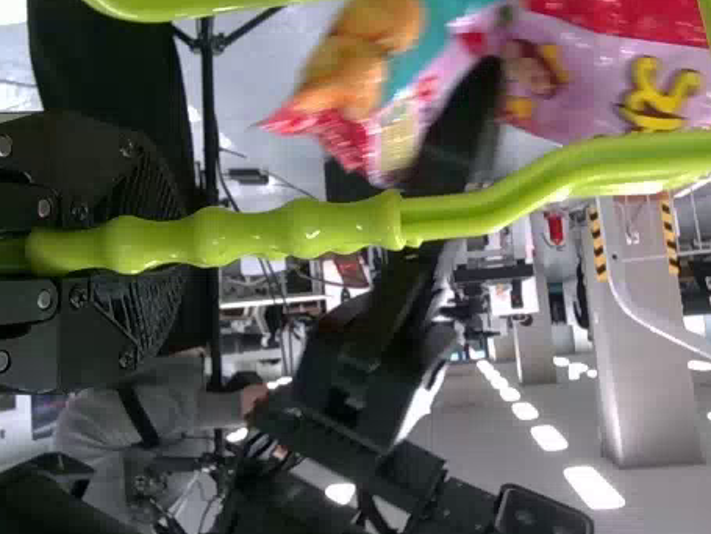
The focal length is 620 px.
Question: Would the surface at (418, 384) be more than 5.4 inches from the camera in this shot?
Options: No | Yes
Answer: Yes

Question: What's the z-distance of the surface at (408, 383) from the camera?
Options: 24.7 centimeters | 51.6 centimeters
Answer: 24.7 centimeters

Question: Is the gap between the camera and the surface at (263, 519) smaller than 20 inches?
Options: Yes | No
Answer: Yes

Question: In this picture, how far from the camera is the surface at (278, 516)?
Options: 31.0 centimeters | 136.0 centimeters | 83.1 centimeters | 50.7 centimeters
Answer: 31.0 centimeters

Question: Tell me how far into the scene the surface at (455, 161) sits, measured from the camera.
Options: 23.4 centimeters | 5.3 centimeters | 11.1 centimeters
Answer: 23.4 centimeters

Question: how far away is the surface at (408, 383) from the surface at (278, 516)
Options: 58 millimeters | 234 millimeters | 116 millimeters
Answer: 116 millimeters

